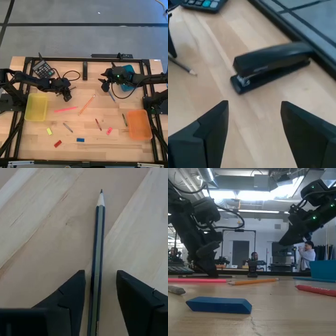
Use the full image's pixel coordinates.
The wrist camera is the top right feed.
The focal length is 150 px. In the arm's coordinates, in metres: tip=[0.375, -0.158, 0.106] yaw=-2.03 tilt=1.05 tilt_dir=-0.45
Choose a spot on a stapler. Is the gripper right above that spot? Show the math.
Stapler: at (272, 65)
Where the gripper would land: (252, 152)
Offset right in the image ~ 0.035 m
Offset up in the image ~ 0.115 m
Image right, in the arm's axes = (cos(yaw), sin(yaw)) = (cos(-2.03), sin(-2.03)) = (-0.443, -0.896)
Image up, in the arm's axes = (-sin(yaw), cos(yaw)) = (0.896, -0.443)
Move = offset right * image right + offset up * image up = 0.035 * (-0.443, -0.896) + 0.115 * (0.896, -0.443) = (0.088, -0.082) m
New position = tip + move = (0.375, -0.158) + (0.088, -0.082) = (0.463, -0.240) m
Distance to move = sqrt(0.088**2 + (-0.082)**2) = 0.120 m
Lined up (within 0.02 m)? 0.120 >= 0.02, so no
